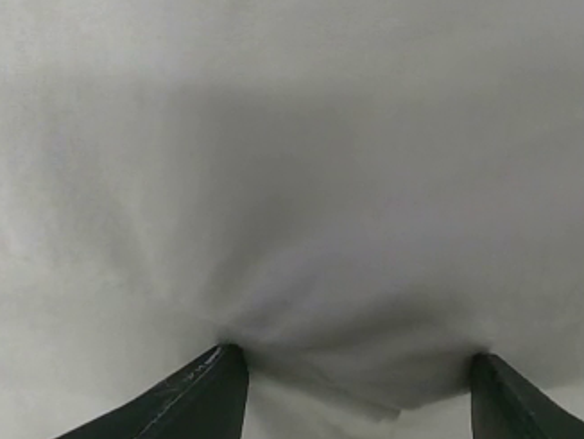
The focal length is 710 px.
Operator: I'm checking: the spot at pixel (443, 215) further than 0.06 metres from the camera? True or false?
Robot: true
